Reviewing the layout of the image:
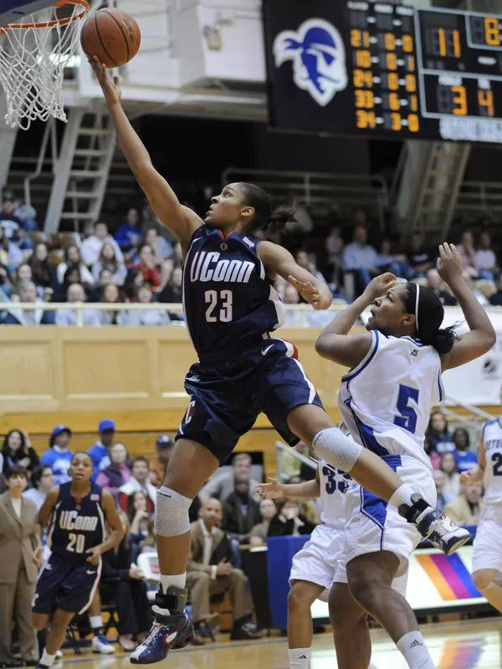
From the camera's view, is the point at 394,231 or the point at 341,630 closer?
the point at 341,630

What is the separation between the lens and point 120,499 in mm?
12453

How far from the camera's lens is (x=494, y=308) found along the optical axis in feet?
57.3

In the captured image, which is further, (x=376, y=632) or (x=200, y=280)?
(x=376, y=632)

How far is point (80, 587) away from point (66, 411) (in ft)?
17.7

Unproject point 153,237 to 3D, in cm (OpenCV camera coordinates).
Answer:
(-144, -144, 1745)

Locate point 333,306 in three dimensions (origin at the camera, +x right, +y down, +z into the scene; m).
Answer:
(1.19, -0.40, 17.09)

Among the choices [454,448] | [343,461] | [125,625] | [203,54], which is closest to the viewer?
[343,461]

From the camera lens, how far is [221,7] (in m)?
18.2

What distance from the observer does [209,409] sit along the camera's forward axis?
5672 millimetres

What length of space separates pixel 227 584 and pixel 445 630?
7.36 ft

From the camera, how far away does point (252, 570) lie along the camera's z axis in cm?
1216

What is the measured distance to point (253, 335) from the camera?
5.77 m

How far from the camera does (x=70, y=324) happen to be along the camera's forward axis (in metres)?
15.2

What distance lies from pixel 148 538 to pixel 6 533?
181cm

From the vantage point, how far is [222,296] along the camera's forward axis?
18.9ft

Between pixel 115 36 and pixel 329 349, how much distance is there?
1990mm

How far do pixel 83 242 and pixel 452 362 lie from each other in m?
12.2

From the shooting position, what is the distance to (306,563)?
7363 mm

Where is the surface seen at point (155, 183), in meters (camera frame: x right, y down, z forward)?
(-0.47, -0.75, 5.84)

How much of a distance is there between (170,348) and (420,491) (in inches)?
403

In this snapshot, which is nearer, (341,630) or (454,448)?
(341,630)

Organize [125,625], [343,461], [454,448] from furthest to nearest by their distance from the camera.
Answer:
[454,448]
[125,625]
[343,461]
